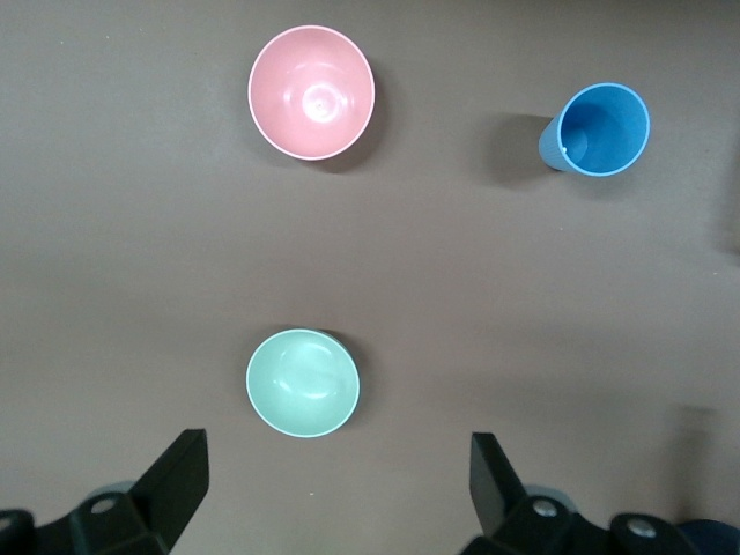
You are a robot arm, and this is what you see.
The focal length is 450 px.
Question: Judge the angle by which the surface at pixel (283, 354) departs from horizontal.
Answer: Approximately 33°

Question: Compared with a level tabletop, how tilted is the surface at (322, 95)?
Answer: Approximately 6°

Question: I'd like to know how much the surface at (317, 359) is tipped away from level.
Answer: Approximately 5°

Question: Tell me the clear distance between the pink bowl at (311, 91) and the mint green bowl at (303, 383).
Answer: Approximately 8in

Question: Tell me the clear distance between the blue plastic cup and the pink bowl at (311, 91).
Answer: Approximately 7in

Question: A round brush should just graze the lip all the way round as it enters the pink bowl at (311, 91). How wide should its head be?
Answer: Approximately 5in

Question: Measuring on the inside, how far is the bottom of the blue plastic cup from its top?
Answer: Approximately 4in

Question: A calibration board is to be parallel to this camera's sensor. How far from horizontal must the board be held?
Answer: Approximately 10°

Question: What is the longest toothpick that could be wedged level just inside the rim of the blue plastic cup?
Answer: Approximately 3in

